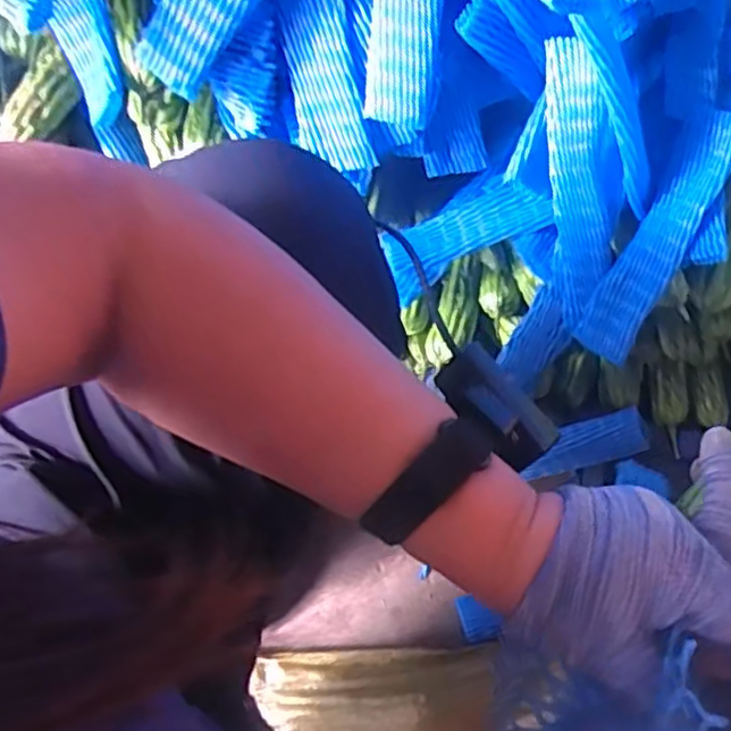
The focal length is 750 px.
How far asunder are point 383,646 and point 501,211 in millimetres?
442

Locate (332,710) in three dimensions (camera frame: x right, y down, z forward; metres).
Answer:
(-0.026, 0.335, 0.720)

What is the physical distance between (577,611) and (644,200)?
1.544 feet

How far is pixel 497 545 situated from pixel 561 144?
0.434 m

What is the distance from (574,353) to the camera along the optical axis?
80.4cm

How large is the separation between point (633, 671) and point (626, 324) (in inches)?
15.50

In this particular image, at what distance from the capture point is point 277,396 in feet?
1.048

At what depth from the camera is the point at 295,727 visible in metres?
0.726

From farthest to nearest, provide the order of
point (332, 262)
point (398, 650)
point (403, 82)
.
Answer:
point (398, 650), point (403, 82), point (332, 262)

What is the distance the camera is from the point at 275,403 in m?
0.321

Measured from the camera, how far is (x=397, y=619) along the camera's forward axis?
0.770 metres

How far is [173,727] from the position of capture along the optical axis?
28.9 cm

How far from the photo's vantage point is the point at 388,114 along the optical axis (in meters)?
0.618

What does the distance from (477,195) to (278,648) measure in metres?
0.488

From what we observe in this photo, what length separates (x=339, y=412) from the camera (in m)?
0.315

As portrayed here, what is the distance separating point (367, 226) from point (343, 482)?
0.196 m

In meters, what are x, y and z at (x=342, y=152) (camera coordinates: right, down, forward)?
(-0.010, -0.169, 0.642)

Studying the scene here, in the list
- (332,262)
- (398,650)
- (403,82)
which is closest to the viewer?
(332,262)

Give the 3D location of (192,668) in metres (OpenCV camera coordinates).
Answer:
(-0.057, 0.107, 0.273)

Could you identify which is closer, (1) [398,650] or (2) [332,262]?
(2) [332,262]

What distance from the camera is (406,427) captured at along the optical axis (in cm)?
31.4
